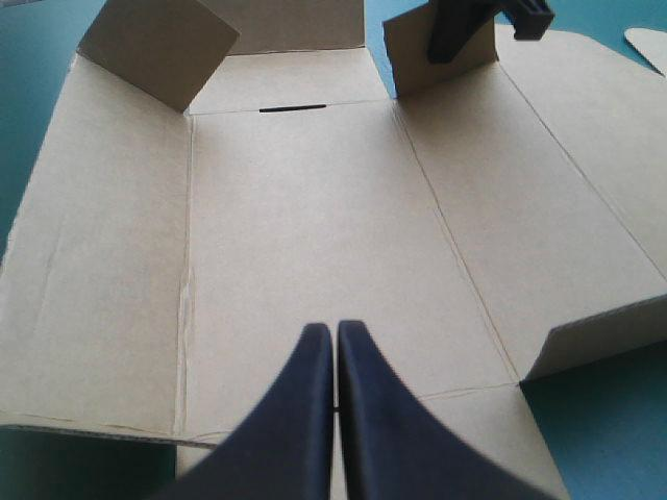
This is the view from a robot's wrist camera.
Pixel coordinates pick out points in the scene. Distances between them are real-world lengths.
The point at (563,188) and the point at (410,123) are 13.4cm apart.
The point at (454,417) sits 27.2cm from the camera.
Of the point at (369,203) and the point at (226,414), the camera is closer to the point at (226,414).
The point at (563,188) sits 39.4cm from the camera.
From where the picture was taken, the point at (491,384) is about 28.4cm away.
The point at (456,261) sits 34.5cm from the camera.
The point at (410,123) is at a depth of 44.7cm.
